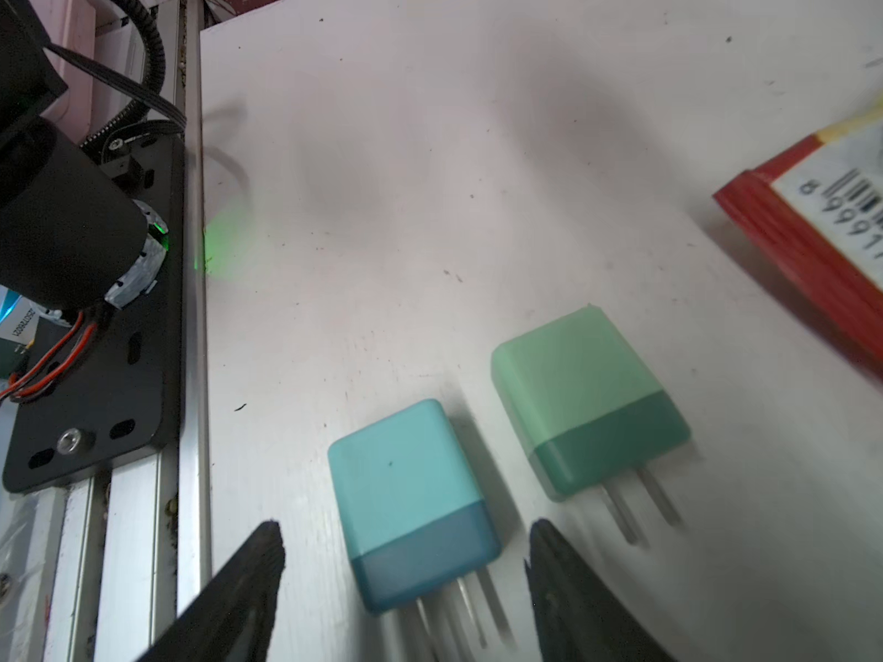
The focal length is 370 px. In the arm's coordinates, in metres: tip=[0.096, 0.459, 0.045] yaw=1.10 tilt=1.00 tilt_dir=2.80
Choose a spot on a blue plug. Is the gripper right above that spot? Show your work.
Blue plug: pixel (410, 492)
Spot straight below the gripper: (407, 538)
Error right in the image ≈ 0.001 m
Error up in the image ≈ 0.011 m
Image right, in the arm's axes = (cos(yaw), sin(yaw)) = (cos(1.10), sin(1.10)) = (0.454, 0.891)
Image up, in the arm's axes = (-sin(yaw), cos(yaw)) = (-0.891, 0.454)
Move = error right × image right + error up × image up = 0.001 × (0.454, 0.891) + 0.011 × (-0.891, 0.454) = (-0.009, 0.006) m
Goal = tip + move = (0.096, 0.459) + (-0.009, 0.006) = (0.087, 0.465) m
Distance to move = √((-0.009)² + 0.006²) = 0.011 m
Lined up (within 0.02 m)? 0.011 < 0.02, so yes
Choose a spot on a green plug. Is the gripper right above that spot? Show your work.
Green plug: pixel (588, 401)
Spot straight below the gripper: (407, 538)
Error right in the image ≈ 0.053 m
Error up in the image ≈ 0.032 m
Image right, in the arm's axes = (cos(yaw), sin(yaw)) = (cos(1.10), sin(1.10)) = (0.454, 0.891)
Image up, in the arm's axes = (-sin(yaw), cos(yaw)) = (-0.891, 0.454)
Move = error right × image right + error up × image up = 0.053 × (0.454, 0.891) + 0.032 × (-0.891, 0.454) = (-0.004, 0.062) m
Goal = tip + move = (0.096, 0.459) + (-0.004, 0.062) = (0.092, 0.521) m
Distance to move = √((-0.004)² + 0.062²) = 0.062 m
Lined up (within 0.02 m)? 0.062 ≥ 0.02, so no
